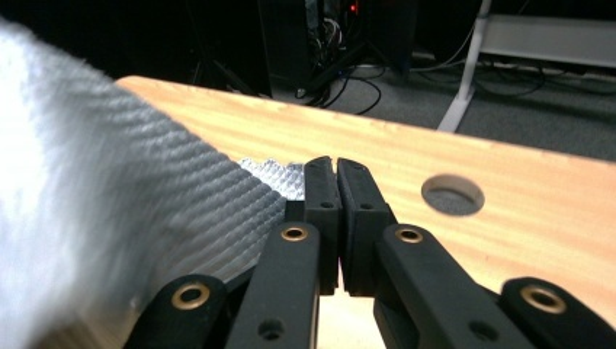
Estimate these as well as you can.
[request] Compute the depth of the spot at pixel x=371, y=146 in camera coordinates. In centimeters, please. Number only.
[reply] 32.6
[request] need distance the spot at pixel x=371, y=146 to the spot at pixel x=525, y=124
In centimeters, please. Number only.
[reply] 129.6
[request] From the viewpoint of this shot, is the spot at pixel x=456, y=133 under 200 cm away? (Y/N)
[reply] Y
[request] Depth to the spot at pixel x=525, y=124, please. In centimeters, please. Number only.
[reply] 130.0
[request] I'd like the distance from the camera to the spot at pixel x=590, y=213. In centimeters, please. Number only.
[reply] 23.6
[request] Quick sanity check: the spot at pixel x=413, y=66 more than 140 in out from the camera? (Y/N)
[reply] N
